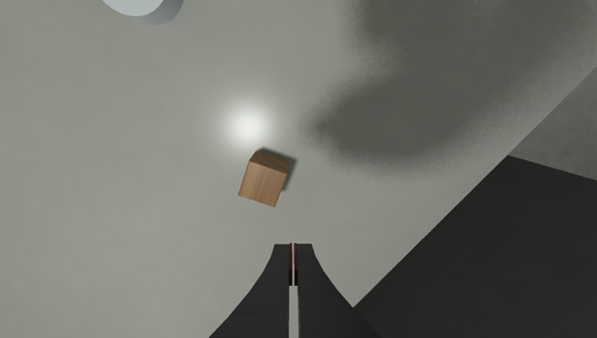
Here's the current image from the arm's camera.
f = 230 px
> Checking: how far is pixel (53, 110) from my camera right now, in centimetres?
18.9 centimetres
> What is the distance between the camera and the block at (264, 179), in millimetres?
176 millimetres
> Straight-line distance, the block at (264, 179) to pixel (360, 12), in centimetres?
14.4 centimetres
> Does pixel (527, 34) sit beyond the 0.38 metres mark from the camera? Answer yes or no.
no
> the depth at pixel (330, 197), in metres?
0.216 metres
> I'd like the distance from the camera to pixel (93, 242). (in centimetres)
22.9 centimetres
